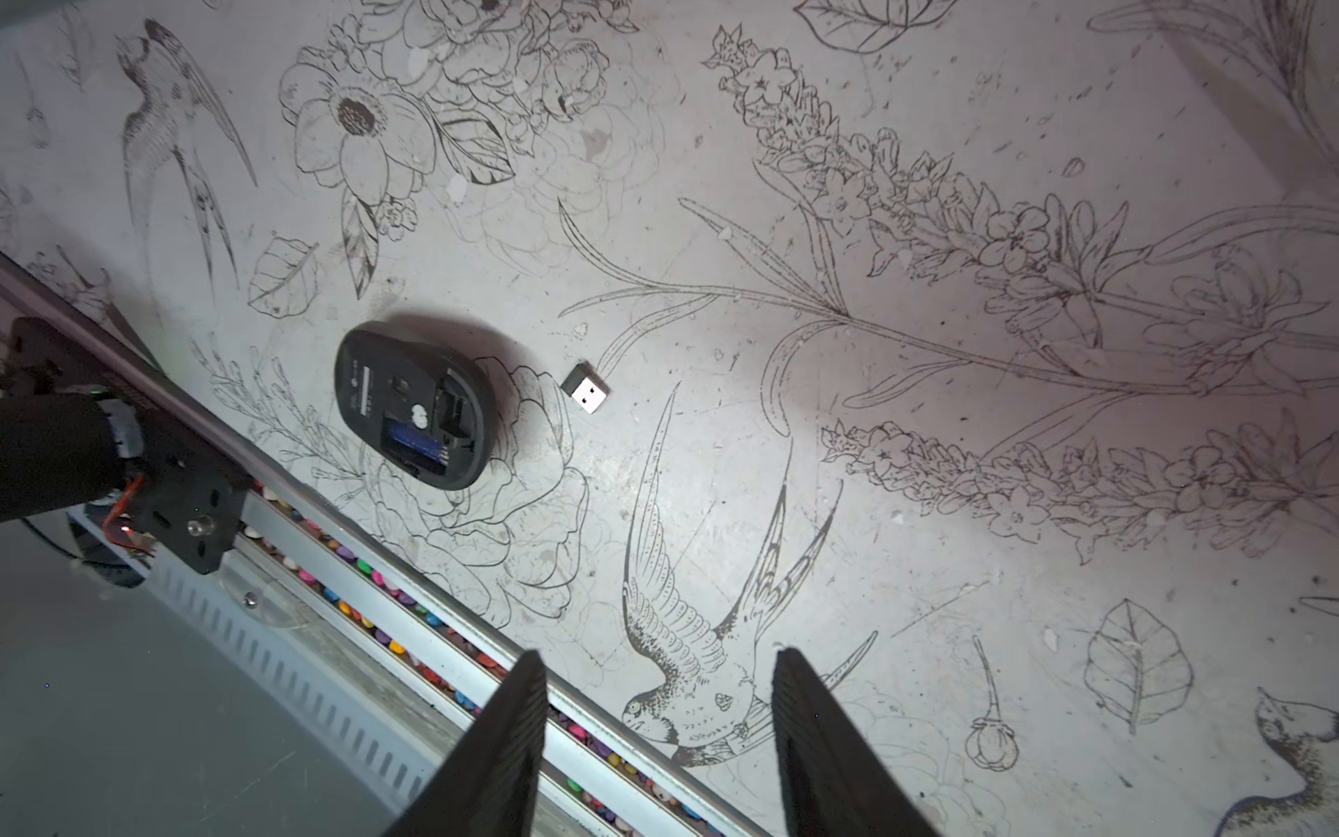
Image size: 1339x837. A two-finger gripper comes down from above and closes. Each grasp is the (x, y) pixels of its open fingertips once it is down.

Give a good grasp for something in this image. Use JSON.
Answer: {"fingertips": [[411, 302], [435, 492]]}

